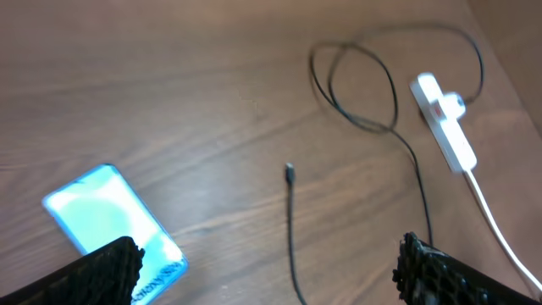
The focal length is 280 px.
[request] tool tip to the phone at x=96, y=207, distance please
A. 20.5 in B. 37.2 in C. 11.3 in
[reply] C
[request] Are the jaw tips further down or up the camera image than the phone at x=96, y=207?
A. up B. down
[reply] B
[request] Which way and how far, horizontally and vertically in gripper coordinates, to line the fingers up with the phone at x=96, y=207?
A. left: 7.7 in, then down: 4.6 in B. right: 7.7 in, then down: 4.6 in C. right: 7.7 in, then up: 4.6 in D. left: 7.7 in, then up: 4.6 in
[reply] A
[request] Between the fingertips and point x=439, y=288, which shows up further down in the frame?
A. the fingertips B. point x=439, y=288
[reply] B
